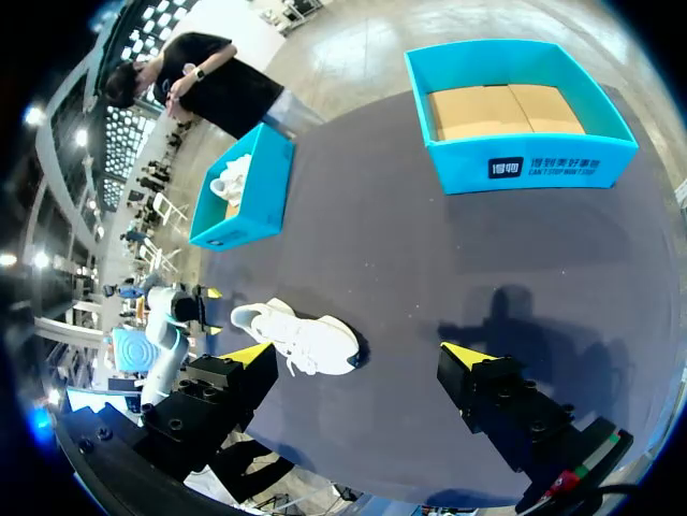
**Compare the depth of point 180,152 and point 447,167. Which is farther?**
point 180,152

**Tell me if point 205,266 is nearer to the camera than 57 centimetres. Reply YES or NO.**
NO.

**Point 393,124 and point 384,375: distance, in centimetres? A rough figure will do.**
53

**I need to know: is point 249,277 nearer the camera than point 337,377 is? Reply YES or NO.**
NO.

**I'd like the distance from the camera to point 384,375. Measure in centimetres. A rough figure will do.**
37

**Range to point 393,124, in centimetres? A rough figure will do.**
45

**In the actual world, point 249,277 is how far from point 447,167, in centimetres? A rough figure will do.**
58

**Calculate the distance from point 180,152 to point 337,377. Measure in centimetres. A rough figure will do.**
850

